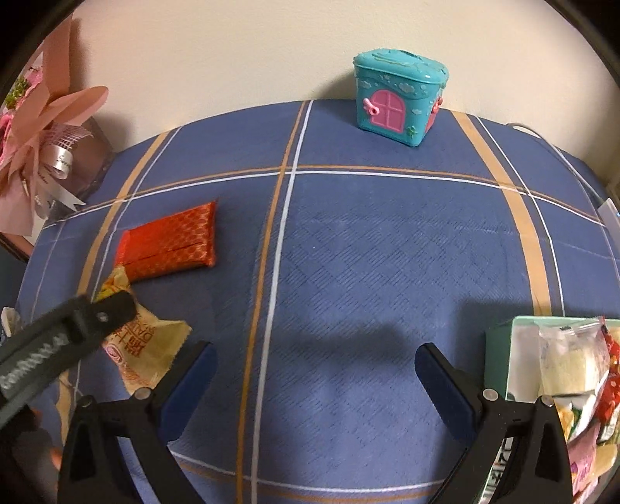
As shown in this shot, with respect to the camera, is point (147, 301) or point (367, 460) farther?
point (147, 301)

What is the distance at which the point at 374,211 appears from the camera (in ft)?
0.540

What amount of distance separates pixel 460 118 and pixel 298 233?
28.0 cm

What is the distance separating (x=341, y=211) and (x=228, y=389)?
0.141 metres

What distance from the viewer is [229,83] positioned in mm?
230

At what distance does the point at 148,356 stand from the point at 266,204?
0.136 metres

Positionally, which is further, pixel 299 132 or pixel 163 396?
pixel 299 132

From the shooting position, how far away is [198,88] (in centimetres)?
23.0

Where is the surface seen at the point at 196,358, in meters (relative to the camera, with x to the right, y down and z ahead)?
(-0.048, 0.034, 0.084)

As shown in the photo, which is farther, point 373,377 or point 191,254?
point 191,254

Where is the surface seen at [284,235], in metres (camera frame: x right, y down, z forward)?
(-0.020, -0.026, 0.163)

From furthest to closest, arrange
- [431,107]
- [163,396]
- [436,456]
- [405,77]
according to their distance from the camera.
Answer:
[431,107], [405,77], [436,456], [163,396]

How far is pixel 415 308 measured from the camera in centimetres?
13.3

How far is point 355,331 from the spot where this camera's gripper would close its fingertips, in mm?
23

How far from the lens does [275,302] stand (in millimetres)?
144

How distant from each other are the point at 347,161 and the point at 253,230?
0.331 feet

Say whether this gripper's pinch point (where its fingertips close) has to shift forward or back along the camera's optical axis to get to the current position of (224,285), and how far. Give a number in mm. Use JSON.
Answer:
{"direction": "forward", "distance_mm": 24}

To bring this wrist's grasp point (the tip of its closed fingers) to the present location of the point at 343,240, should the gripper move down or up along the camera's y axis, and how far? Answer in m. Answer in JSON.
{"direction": "up", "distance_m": 0.058}

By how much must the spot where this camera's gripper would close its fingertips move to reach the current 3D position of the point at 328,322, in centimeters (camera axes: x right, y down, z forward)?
(0.7, -0.8, 0.7)

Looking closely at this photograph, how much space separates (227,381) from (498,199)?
0.845 feet

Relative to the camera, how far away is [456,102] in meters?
0.224

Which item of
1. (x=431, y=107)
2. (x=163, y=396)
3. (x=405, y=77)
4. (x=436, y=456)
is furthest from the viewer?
(x=431, y=107)

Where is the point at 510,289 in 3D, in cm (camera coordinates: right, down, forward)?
(14.2, 1.1, 12.8)

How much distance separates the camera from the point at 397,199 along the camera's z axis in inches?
6.60

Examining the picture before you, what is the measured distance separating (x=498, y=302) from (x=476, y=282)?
0.023 meters

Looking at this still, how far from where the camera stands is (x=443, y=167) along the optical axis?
181 millimetres

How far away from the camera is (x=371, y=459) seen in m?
0.100
